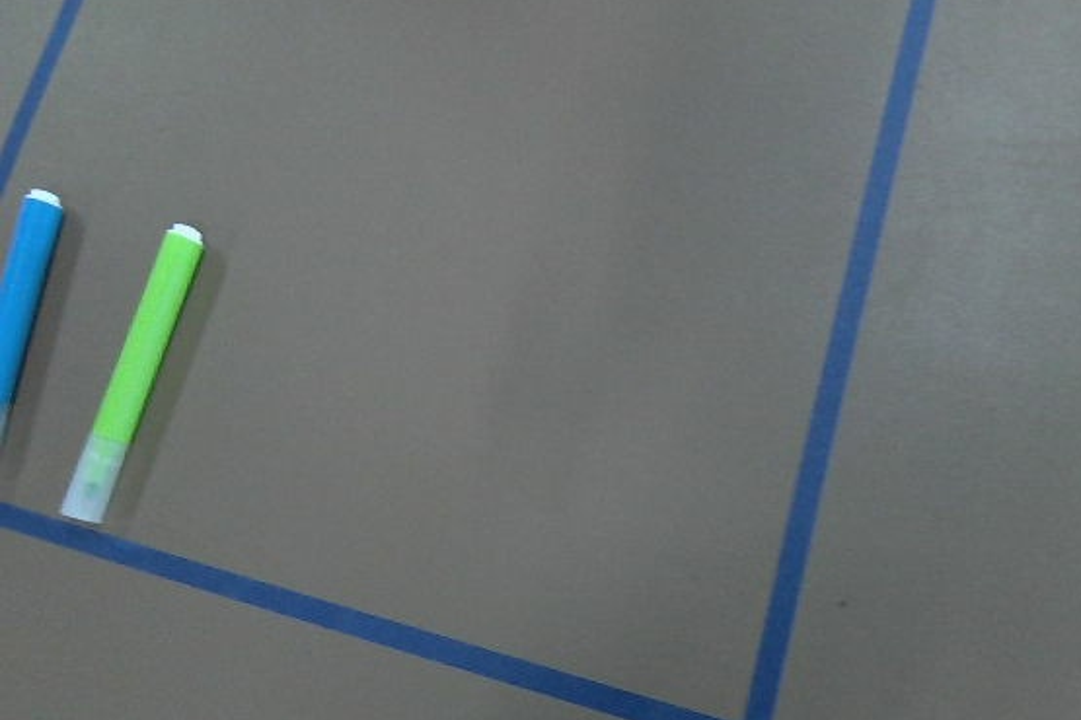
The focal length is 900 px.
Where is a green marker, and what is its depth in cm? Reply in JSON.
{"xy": [180, 253], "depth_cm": 39.1}
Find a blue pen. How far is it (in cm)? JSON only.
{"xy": [41, 215], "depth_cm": 40.5}
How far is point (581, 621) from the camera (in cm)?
34.4
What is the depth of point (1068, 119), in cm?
36.2
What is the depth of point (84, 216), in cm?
41.7
